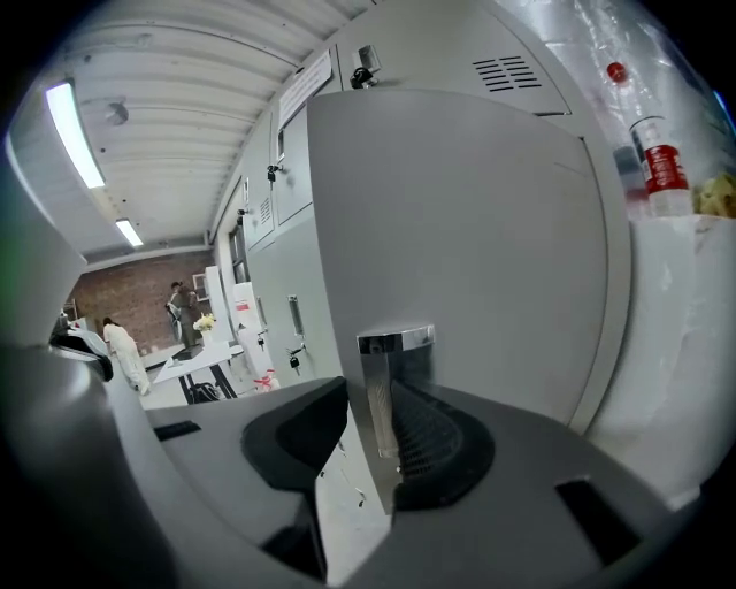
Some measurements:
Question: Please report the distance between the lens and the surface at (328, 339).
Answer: 0.351 m

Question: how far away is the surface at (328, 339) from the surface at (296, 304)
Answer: 0.123 m

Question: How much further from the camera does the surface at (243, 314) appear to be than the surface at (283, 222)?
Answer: 1.264 m

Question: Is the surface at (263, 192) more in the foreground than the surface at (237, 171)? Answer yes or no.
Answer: yes

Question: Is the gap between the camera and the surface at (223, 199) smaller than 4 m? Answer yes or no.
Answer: yes

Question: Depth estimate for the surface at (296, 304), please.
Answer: 0.396 m

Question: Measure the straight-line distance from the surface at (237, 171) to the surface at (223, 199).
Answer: 0.844 m

